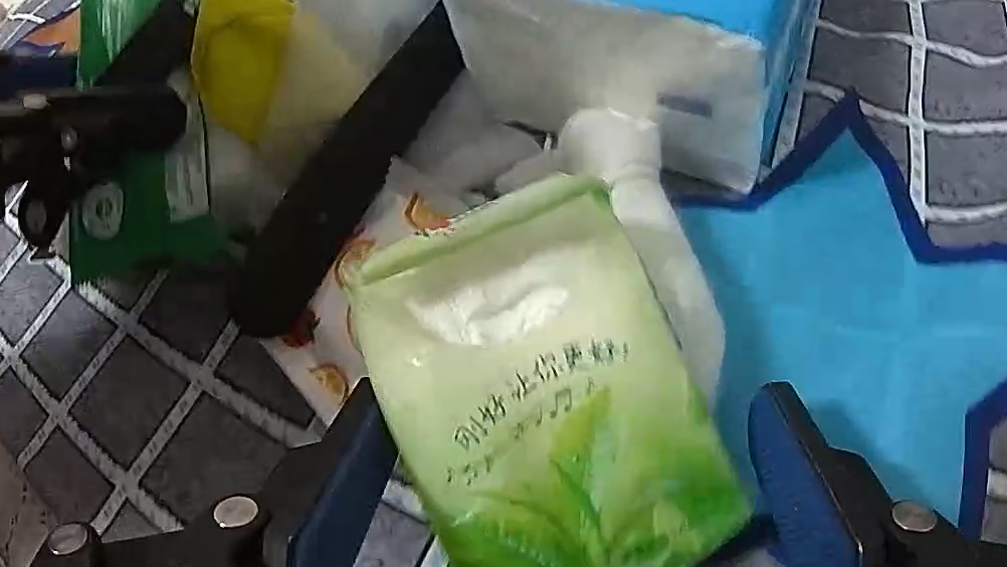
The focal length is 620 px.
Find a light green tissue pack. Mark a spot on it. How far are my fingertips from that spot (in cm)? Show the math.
Where the fingertips would meet: pixel (580, 400), depth ~ 12.9 cm
Light green tissue pack: pixel (549, 418), depth ~ 9.6 cm
Forward = object depth - fingertip depth = 9.6 - 12.9 = -3.3 cm
Right of the fingertips ~ -0.5 cm
Down from the fingertips ~ -0.6 cm
Distance = sqrt(forward**2 + right**2 + down**2) = sqrt((-3.3)**2 + (-0.5)**2 + (-0.6)**2) = 3.4 cm
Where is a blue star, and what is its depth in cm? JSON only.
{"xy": [912, 346], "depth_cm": 12.9}
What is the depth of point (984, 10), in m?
0.199
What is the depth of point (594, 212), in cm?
11.4
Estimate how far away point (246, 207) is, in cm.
15.8
